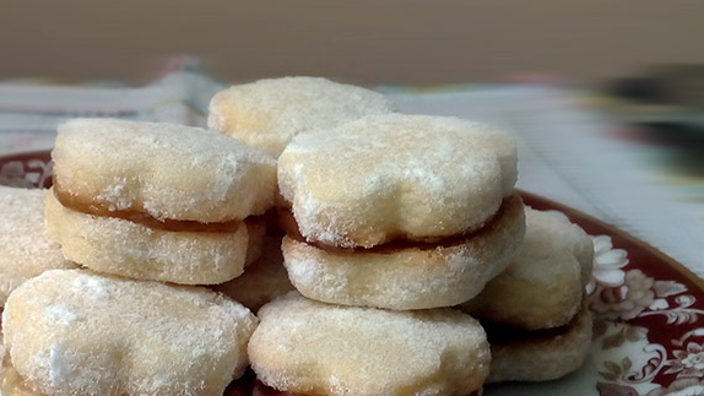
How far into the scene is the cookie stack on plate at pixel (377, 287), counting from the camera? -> 31.3cm
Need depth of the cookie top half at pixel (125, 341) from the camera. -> 30.4cm
